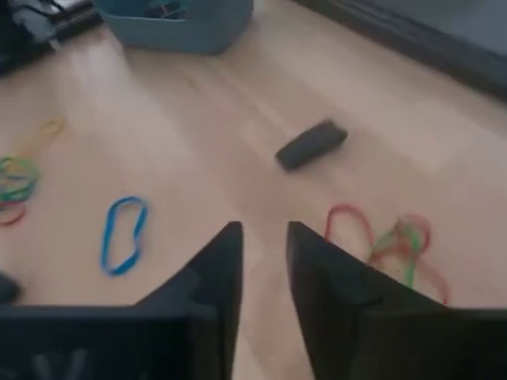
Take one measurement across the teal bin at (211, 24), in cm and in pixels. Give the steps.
Actual span ≈ 17.9 cm
Opposite edges: (109, 27), (245, 27)
Span in pixels = 245 - 109 = 136 px
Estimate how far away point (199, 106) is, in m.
0.373
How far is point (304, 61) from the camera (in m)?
0.384
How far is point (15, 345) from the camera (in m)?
0.035
